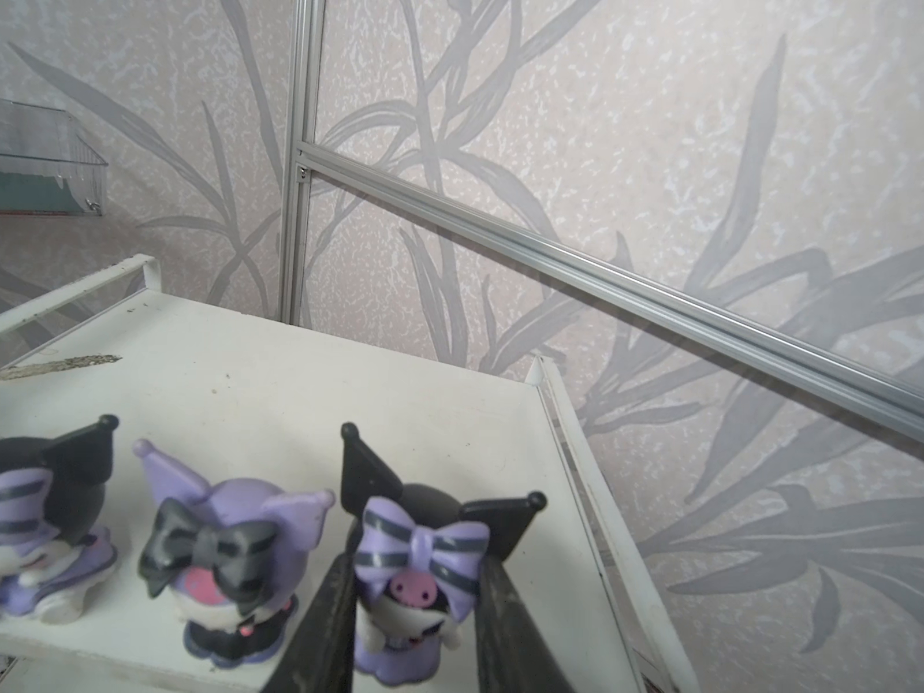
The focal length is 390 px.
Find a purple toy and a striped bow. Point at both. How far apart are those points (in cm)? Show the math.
Purple toy: at (235, 537), depth ≈ 8.9 cm
Striped bow: at (400, 544), depth ≈ 8.6 cm
Offset in the image plane ≈ 3.8 cm
Depth offset = 8.9 - 8.6 = 0.3 cm
Straight-line distance = √(offset in the image plane² + depth offset²) = √(3.8² + 0.3²) = 3.8 cm
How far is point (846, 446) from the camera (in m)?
0.342
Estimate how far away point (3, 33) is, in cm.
38.5
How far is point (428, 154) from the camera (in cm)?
52.6
